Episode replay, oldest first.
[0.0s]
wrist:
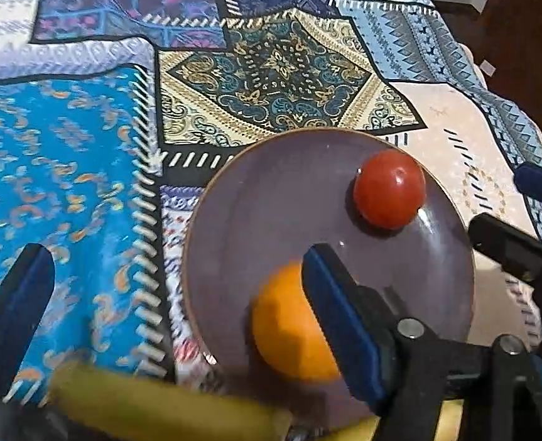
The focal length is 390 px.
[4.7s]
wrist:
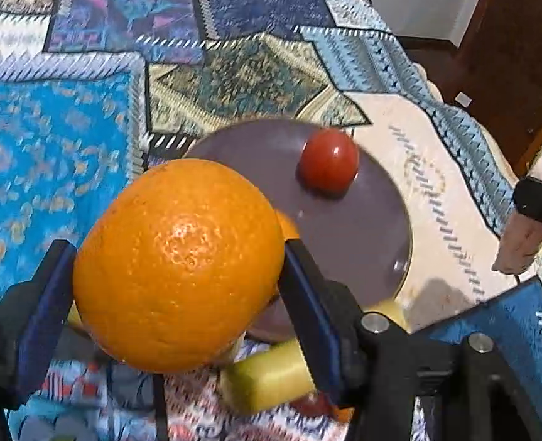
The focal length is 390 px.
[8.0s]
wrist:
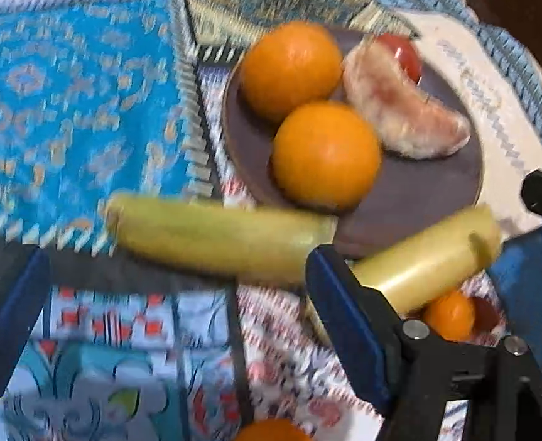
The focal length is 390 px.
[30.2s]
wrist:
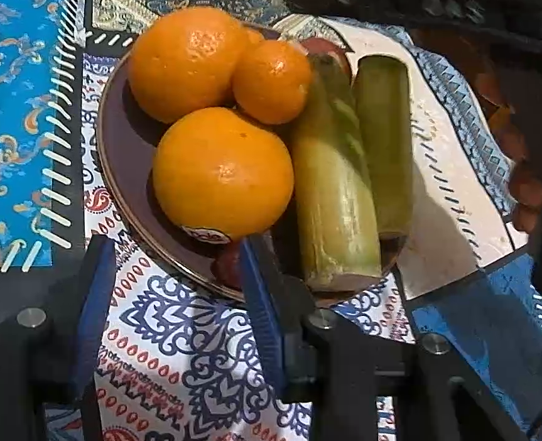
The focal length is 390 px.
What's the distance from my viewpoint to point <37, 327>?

69 mm

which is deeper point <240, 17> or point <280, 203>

Point <240, 17>

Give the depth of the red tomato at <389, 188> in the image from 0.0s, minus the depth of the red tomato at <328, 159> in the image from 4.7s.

-65 mm

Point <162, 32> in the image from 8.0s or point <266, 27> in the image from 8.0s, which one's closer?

Point <162, 32> in the image from 8.0s

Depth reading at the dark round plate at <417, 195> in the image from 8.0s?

247 mm

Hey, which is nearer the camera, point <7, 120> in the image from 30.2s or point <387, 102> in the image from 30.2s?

Point <7, 120> in the image from 30.2s

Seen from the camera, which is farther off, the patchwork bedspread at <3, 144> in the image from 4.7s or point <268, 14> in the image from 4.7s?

Point <268, 14> in the image from 4.7s

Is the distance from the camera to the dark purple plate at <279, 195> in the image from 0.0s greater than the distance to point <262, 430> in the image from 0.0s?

Yes

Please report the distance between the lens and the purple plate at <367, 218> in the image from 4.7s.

313 mm

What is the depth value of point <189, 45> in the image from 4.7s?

433 mm

